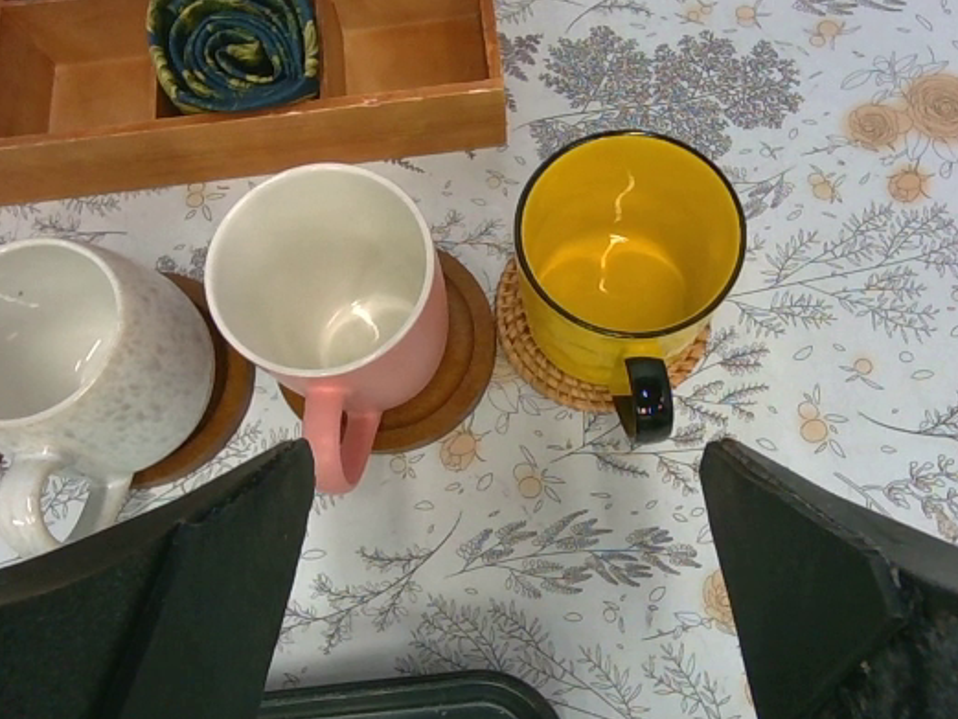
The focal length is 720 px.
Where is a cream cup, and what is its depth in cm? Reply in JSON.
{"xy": [54, 352], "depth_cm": 32.7}
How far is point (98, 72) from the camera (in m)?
0.410
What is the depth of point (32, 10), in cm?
37.1
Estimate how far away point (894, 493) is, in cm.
33.4
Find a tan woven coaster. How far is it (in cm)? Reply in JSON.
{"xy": [550, 370], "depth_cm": 35.0}
